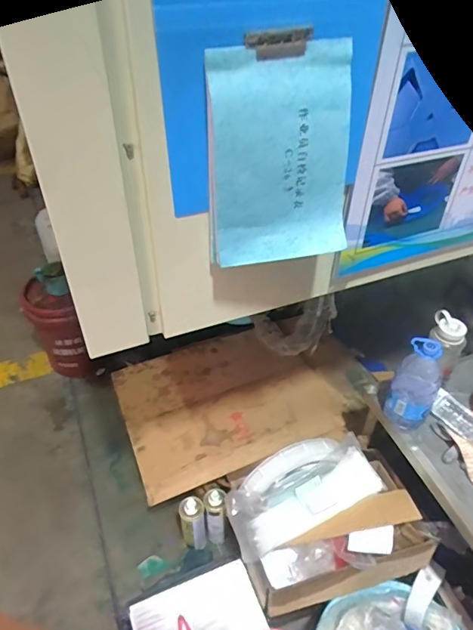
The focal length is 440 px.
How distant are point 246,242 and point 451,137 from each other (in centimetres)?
43.1

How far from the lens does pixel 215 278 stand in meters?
0.718

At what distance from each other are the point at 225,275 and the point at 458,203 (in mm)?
519

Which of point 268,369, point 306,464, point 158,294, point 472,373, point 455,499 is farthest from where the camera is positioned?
point 268,369

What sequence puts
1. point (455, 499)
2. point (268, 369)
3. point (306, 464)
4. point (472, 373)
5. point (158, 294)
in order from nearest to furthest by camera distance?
point (158, 294)
point (455, 499)
point (306, 464)
point (472, 373)
point (268, 369)

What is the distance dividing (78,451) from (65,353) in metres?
0.316

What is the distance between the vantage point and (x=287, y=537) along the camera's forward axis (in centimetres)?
102.7

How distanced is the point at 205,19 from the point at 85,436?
119.1 centimetres

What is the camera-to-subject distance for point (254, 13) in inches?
25.35

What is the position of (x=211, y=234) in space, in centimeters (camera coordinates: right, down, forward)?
(-3.7, -12.1, 66.2)

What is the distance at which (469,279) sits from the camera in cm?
188.8

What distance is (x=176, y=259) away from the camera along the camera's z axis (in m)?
0.705

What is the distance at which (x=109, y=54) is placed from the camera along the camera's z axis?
0.536 metres

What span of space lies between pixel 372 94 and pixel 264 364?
942mm

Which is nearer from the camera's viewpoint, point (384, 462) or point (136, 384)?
point (384, 462)

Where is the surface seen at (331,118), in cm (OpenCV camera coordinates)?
(13.4, -27.7, 61.9)

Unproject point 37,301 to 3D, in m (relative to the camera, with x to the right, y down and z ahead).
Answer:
(-0.614, -0.043, 1.352)

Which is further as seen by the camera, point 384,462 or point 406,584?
point 384,462

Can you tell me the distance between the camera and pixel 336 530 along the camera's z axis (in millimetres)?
1032

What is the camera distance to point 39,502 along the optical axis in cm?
126.6

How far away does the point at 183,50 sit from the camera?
56.0 cm

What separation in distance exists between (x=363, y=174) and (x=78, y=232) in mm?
749

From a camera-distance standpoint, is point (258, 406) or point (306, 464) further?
point (258, 406)
